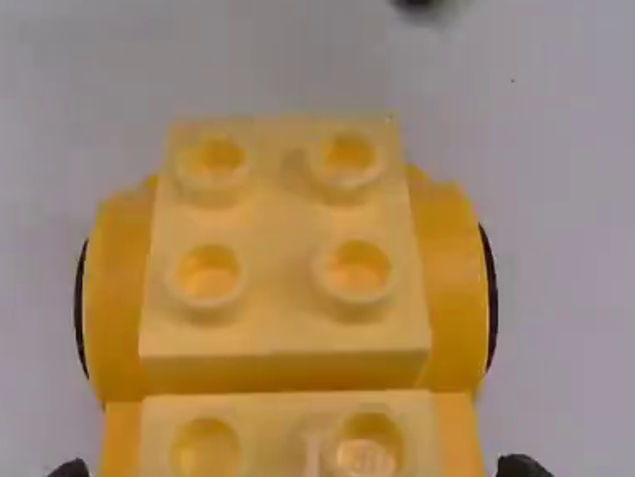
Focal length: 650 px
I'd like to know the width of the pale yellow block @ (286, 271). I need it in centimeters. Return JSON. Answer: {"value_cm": 2.9}
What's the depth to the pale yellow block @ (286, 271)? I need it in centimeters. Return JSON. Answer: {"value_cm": 6.8}
